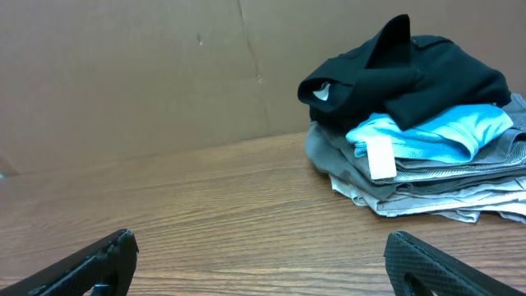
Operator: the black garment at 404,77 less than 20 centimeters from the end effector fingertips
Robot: No.
